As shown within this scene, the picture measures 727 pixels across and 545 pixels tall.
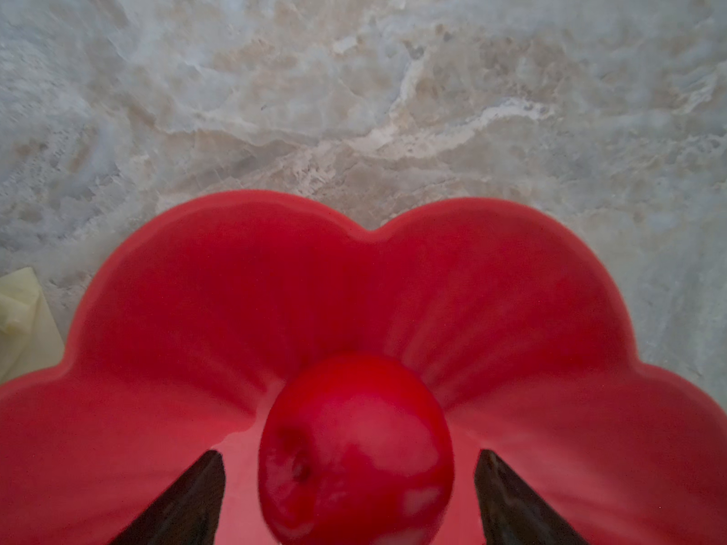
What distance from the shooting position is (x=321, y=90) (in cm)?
13.4

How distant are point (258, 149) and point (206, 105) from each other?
2.7 cm

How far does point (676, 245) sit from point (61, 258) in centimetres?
27.4

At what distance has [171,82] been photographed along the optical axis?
0.414 ft

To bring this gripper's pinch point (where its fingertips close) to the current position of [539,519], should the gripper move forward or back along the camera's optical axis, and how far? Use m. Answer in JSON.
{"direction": "back", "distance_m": 0.027}

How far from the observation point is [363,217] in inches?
5.34

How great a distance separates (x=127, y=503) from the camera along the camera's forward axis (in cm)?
9.7

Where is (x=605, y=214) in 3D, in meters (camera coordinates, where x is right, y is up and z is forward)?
(0.111, 0.025, 0.149)

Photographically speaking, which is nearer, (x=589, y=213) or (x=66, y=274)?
(x=66, y=274)

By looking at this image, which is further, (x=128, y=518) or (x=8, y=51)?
(x=8, y=51)

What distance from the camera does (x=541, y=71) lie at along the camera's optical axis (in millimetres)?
146

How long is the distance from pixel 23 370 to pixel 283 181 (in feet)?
0.431

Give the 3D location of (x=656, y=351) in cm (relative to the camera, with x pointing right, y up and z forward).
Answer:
(13.8, -3.5, 15.2)

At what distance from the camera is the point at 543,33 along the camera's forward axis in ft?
0.480

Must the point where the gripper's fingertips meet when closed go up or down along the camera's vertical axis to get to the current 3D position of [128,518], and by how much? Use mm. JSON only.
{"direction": "down", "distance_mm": 24}

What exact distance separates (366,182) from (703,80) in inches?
6.42

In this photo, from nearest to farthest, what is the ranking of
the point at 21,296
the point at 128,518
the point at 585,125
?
the point at 128,518
the point at 21,296
the point at 585,125

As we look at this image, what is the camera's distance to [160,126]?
125 millimetres

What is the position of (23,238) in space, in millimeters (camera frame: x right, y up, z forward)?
(-141, 13, 118)

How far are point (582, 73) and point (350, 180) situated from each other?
0.378 ft

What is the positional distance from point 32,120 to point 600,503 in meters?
0.259

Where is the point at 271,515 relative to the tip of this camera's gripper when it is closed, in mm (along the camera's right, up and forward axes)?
(-19, -6, -15)

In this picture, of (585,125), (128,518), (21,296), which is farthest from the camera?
(585,125)

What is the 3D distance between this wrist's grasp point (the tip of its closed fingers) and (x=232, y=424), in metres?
0.053

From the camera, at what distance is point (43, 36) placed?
120 mm

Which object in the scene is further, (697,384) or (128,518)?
(697,384)

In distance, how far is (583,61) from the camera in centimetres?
14.8
